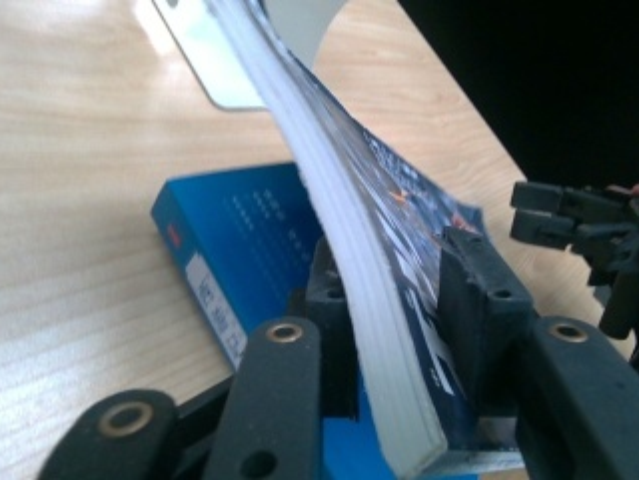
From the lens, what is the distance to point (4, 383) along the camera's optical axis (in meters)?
0.169

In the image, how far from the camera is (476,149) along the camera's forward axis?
0.482 meters

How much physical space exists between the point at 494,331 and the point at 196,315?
174 mm

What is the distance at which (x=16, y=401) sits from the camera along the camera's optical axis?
16.8 centimetres

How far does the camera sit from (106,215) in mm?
221

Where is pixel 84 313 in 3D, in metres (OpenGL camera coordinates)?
(-0.100, -0.031, -0.194)

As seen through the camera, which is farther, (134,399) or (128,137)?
(128,137)

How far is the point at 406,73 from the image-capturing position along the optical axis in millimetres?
482

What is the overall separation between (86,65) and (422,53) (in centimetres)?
40.4

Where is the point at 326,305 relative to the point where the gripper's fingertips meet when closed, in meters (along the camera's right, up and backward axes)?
(-0.017, -0.004, 0.034)

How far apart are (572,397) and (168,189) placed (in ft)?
0.586

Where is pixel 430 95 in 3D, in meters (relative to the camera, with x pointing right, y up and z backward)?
(0.128, 0.166, -0.488)

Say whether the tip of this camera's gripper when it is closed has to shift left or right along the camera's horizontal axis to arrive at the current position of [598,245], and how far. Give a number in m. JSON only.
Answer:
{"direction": "right", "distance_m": 0.166}

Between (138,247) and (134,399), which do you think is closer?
(134,399)

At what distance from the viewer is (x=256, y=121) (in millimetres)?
311

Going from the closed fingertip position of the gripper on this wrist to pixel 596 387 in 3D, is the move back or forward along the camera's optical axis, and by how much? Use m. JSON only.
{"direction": "back", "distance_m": 0.058}

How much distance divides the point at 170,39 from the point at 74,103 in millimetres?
96

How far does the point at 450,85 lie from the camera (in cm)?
53.5

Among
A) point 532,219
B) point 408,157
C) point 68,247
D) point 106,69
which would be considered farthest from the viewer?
point 408,157

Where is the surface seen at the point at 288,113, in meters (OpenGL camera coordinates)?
(-0.007, 0.028, -0.096)

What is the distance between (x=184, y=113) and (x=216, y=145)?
0.091ft

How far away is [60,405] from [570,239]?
30.2 centimetres

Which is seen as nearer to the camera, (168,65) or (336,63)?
(168,65)

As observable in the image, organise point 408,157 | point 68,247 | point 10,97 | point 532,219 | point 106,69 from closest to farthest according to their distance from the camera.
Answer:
point 68,247 → point 10,97 → point 106,69 → point 532,219 → point 408,157

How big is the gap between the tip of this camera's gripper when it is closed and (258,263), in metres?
0.098

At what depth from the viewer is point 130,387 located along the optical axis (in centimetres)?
18.9

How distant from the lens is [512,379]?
0.246ft
